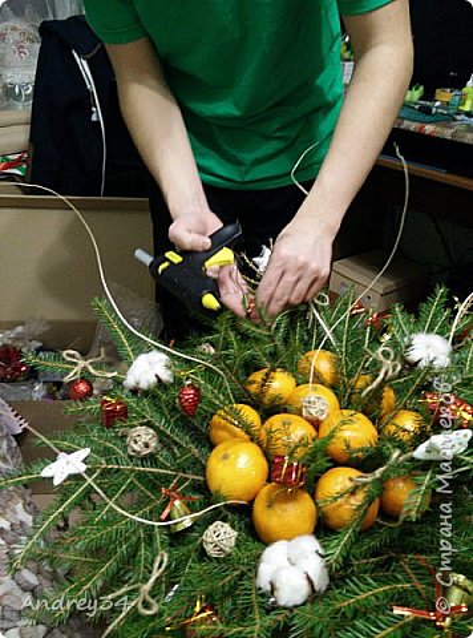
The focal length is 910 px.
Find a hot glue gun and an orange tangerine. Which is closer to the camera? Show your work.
Hot glue gun: pixel (194, 270), depth ≈ 117.5 cm
Orange tangerine: pixel (283, 513), depth ≈ 90.7 cm
Comparison: 90.7 < 117.5
Answer: orange tangerine
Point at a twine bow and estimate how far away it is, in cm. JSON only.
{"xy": [146, 588], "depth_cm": 86.6}
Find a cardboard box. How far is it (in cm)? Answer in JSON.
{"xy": [385, 285], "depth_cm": 214.7}
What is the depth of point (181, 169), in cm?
129.3
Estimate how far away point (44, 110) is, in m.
1.96
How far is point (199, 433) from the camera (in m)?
1.06
